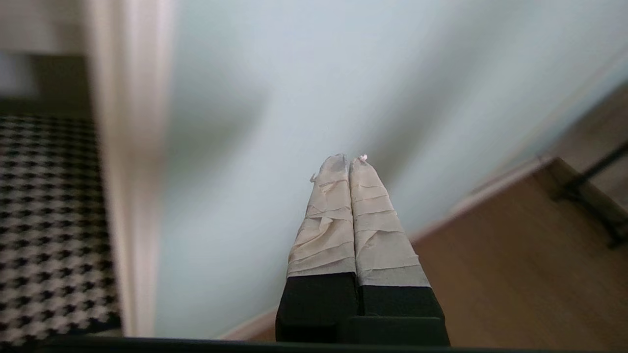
Which is nearer in depth, point column 326, row 135 or the aqua sliding wardrobe door at column 294, row 98? It looks like the aqua sliding wardrobe door at column 294, row 98 is nearer.
Farther one, point column 485, row 284 or point column 61, row 194? I'd go with point column 485, row 284.
Work out how far point column 464, row 251 is from the camera's viewpoint. Its depth is about 107.9 cm.
Let me know the depth of point column 181, row 326. 36.0 cm or so.
Nearer to camera: point column 170, row 297, or point column 103, row 308? That's point column 170, row 297.
need distance the aqua sliding wardrobe door at column 294, row 98 to point column 485, row 284 approx 105.3 cm
